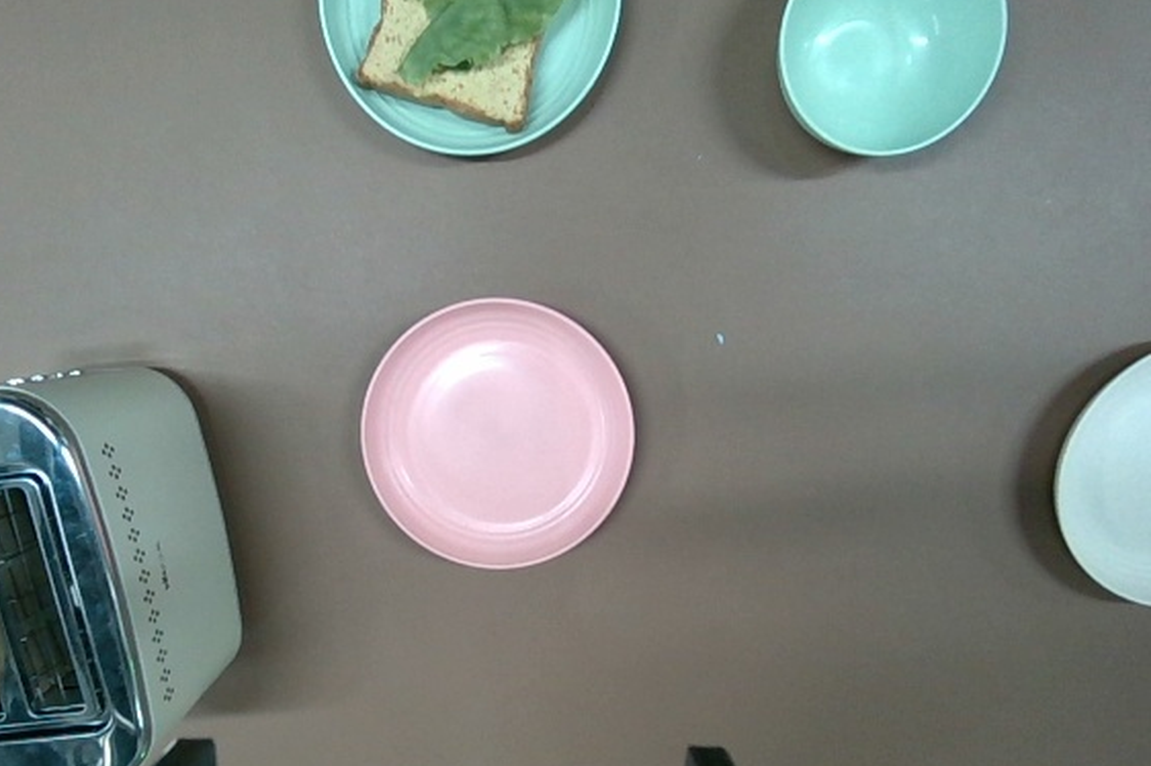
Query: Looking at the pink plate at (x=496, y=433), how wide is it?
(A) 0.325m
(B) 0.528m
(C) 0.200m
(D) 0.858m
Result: (C)
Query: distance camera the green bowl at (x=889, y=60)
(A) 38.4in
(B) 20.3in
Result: (B)
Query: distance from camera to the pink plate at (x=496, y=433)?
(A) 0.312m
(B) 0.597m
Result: (B)
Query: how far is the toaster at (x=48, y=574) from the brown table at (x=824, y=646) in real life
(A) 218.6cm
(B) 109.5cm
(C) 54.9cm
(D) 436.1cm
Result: (C)
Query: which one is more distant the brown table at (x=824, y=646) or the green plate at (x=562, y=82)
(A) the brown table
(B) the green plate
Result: (A)
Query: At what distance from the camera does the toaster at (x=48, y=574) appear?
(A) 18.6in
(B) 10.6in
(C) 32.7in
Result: (A)
